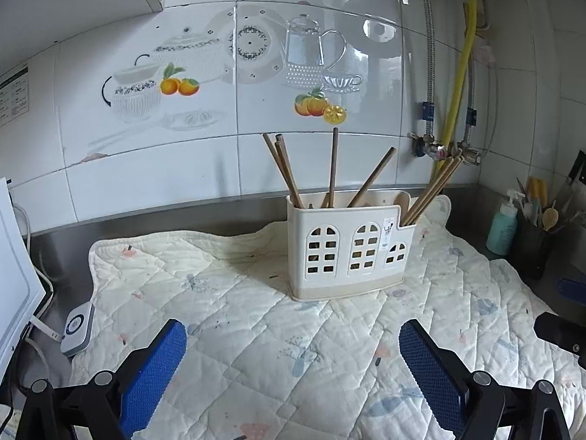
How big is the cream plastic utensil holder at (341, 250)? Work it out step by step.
Actual span ~ 15.4 cm
Edges: (349, 191), (354, 294)
Apparent span = sqrt((354 - 349)**2 + (294 - 191)**2) = 103 px
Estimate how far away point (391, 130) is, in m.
0.479
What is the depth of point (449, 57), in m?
0.419
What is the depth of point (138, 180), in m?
0.390
